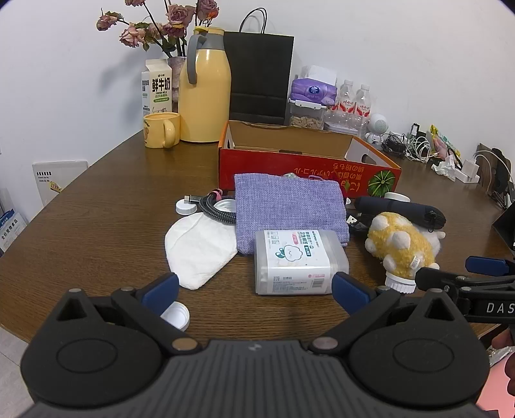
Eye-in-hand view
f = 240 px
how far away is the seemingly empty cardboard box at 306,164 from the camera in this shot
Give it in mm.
360mm, roughly.

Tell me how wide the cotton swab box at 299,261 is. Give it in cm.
Just about 8.5cm.

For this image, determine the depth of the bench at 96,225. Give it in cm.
It's roughly 27.6cm from the lens.

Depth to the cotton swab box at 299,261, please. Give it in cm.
About 20.1cm from the camera.

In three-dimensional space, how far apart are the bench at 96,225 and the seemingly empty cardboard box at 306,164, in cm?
Close to 32.0cm.

